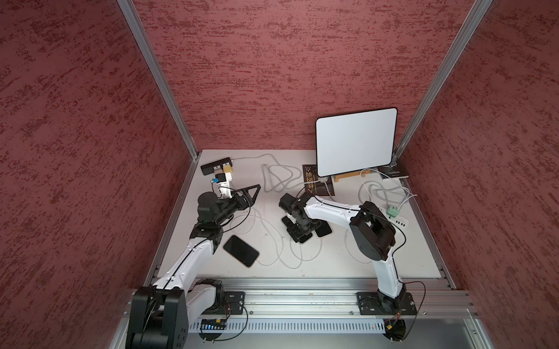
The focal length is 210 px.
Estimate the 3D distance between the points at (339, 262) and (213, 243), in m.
0.514
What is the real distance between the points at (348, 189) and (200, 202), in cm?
72.4
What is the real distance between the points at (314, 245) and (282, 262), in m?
0.154
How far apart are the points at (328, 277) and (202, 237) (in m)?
0.503
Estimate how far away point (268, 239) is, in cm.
91.0
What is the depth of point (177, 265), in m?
0.491
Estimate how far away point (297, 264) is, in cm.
84.3
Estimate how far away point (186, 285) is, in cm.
46.3
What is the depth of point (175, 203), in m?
1.072
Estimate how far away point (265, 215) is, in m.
0.978
